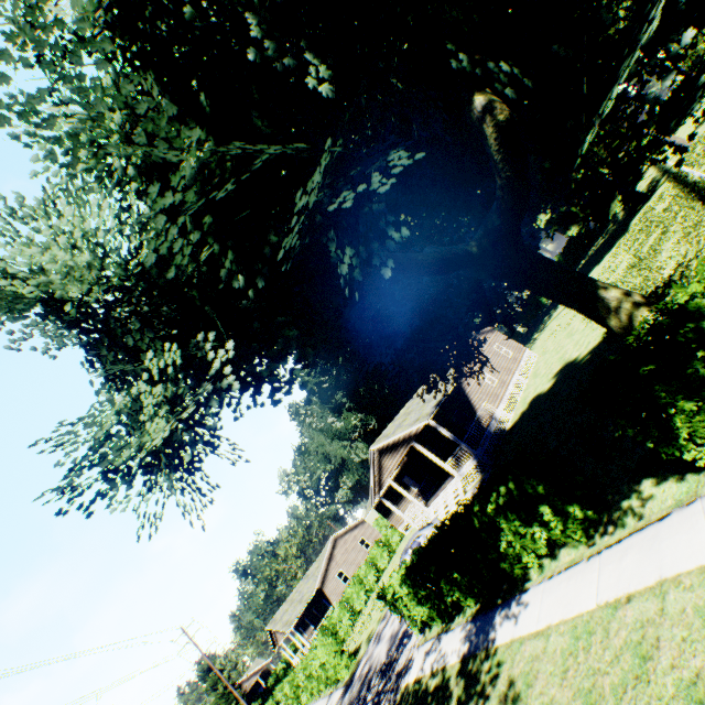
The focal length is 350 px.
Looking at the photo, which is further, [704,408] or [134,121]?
[704,408]

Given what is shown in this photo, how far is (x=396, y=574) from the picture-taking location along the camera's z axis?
12898 mm

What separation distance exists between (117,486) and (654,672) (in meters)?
7.23

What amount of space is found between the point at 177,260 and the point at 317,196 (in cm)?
215

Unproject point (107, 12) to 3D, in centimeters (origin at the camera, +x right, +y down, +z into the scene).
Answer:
(-249, -345, 358)

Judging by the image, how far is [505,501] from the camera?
8.50 metres

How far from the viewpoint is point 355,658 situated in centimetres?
2175

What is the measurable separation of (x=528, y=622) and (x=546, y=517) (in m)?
2.26

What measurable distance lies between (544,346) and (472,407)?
10.9 meters

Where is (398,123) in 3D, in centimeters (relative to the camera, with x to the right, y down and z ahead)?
(96, -482, 744)

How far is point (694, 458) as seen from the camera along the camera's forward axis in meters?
6.27

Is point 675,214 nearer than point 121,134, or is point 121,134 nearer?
point 121,134

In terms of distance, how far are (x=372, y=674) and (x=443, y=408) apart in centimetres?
1640

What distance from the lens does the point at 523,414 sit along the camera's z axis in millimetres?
21484

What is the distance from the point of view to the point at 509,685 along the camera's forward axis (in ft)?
22.4

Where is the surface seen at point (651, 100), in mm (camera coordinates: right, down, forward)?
(3934, -3311, 4637)

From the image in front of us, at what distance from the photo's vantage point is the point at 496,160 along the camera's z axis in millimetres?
5457

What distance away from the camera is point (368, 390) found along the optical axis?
46562 mm

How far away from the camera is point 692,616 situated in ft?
14.6

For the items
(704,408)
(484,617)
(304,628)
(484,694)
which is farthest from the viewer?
(304,628)

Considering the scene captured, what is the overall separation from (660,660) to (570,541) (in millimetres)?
3365

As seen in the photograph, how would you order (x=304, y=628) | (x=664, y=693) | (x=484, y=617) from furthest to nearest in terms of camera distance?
(x=304, y=628) > (x=484, y=617) > (x=664, y=693)

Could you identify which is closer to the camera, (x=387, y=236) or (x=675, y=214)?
(x=387, y=236)
